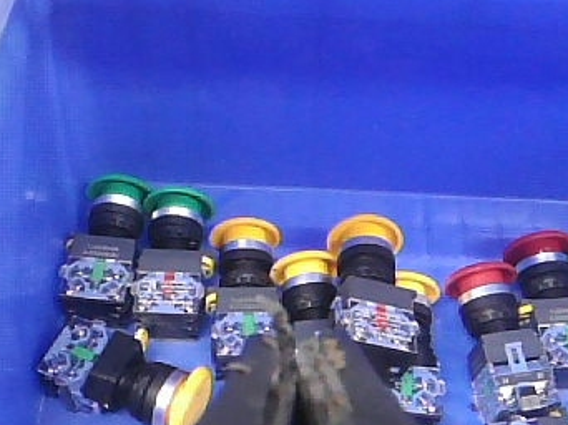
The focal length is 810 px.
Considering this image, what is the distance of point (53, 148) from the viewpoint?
403 millimetres

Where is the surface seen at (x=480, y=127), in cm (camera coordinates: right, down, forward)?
(10.6, -4.6, 43.7)

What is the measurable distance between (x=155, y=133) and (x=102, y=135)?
0.028 meters

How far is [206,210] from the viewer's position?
44.6cm

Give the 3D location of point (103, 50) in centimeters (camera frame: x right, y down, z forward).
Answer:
(-8.8, -7.9, 40.0)

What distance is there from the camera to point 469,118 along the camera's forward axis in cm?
43.2

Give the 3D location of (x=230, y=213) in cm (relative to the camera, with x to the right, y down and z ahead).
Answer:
(-3.1, 0.0, 47.3)

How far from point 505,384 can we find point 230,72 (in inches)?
7.97

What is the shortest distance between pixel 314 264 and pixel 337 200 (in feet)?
0.249

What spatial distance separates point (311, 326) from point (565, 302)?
0.429 feet

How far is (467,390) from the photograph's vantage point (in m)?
0.412

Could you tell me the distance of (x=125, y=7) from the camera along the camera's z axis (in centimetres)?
38.1

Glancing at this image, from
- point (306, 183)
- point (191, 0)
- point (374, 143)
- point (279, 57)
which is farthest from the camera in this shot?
point (306, 183)

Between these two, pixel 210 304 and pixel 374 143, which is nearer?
pixel 210 304

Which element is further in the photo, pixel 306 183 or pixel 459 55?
pixel 306 183

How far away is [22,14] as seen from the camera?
351mm

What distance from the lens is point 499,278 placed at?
0.415m

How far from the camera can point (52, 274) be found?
0.407m

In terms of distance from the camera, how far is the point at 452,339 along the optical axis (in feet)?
1.400

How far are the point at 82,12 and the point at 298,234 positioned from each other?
0.170m

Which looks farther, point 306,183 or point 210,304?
point 306,183

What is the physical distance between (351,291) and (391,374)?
42 millimetres

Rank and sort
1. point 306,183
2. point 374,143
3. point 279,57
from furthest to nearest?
1. point 306,183
2. point 374,143
3. point 279,57
